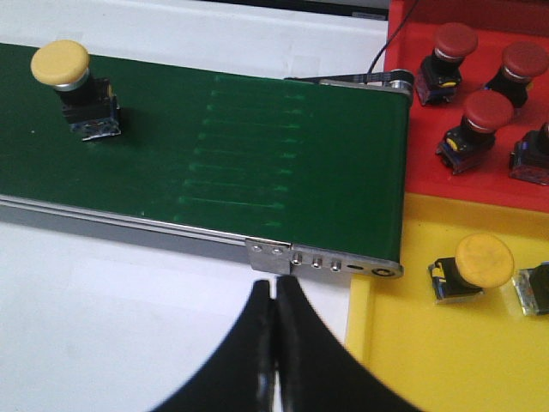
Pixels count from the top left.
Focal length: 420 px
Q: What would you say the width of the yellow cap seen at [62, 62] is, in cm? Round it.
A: 4 centimeters
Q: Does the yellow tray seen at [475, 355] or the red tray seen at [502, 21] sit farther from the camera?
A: the red tray
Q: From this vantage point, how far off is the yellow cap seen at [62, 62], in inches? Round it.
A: 12 inches
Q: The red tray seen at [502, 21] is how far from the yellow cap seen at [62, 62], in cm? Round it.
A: 44 centimeters
